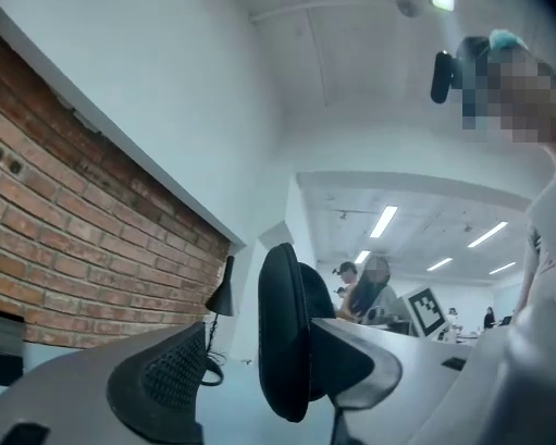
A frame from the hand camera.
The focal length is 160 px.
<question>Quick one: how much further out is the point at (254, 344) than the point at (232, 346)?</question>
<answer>around 24.1 centimeters</answer>
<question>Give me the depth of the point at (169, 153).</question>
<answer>around 50.5 centimeters</answer>
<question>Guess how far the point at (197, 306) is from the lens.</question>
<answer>around 76.2 centimeters</answer>
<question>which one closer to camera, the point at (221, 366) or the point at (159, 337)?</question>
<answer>the point at (159, 337)</answer>
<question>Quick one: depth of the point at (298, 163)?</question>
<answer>around 141.8 centimeters</answer>
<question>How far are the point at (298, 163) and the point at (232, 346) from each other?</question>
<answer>around 145.8 centimeters</answer>
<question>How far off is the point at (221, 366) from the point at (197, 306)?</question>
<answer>around 34.7 centimeters</answer>
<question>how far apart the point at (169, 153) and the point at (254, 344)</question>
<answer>around 127.5 centimeters</answer>
